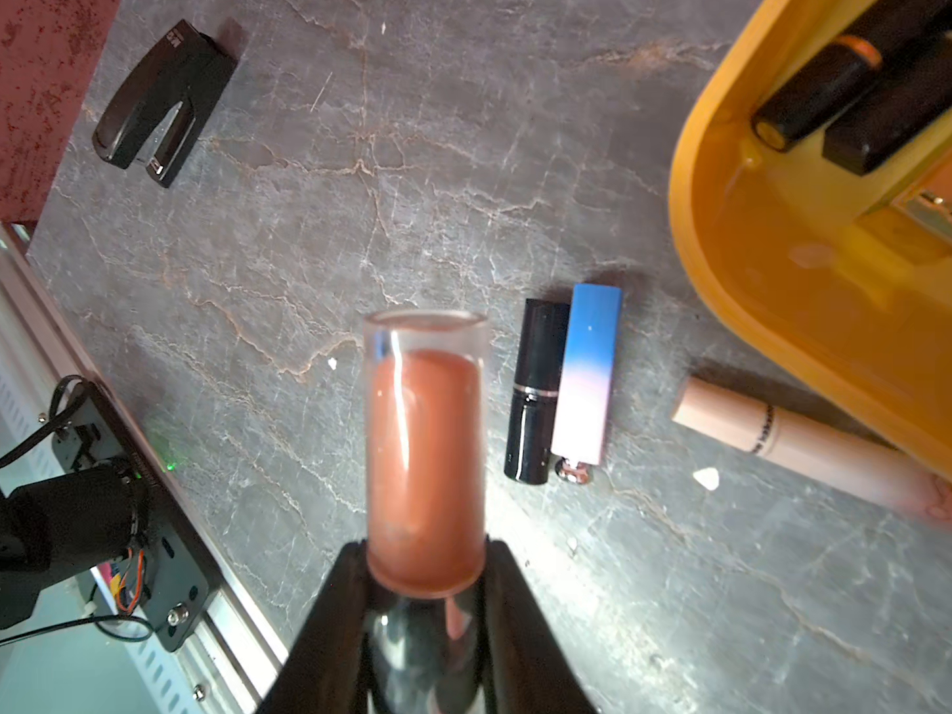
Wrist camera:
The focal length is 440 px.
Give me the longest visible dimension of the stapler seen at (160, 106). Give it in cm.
9.9 cm.

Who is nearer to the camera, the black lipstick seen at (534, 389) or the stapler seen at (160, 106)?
The black lipstick.

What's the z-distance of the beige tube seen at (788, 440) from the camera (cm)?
15.6 cm.

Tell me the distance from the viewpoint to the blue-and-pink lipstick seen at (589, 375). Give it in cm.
18.3 cm.

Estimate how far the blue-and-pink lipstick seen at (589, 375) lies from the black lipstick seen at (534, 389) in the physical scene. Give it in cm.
2.3 cm.

